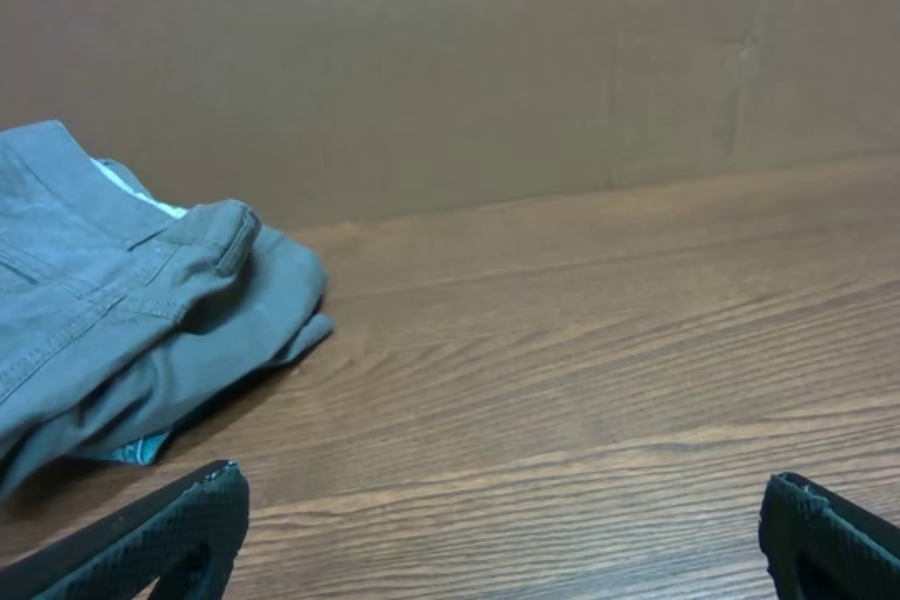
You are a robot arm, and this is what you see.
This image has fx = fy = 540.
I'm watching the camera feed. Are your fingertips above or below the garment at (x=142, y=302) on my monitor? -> Below.
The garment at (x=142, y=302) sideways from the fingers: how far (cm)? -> 21.2 cm left.
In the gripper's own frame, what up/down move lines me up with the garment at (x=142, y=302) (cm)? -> 6.5 cm down.
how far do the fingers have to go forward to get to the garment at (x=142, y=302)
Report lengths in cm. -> Roughly 20.7 cm.
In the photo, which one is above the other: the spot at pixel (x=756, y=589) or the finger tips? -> The finger tips.
